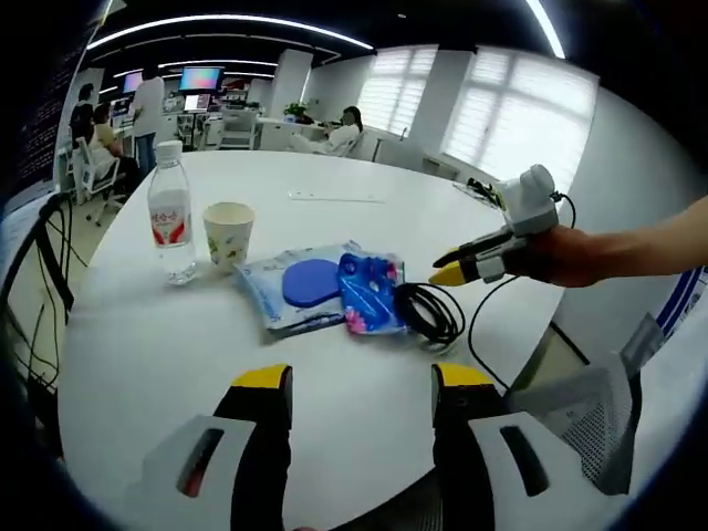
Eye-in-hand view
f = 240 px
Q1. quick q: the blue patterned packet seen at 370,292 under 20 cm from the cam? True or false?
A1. false

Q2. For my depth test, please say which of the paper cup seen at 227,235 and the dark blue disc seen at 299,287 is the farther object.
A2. the dark blue disc

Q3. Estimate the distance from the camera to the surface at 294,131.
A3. ~278.1 cm

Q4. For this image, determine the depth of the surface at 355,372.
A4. ~23.0 cm

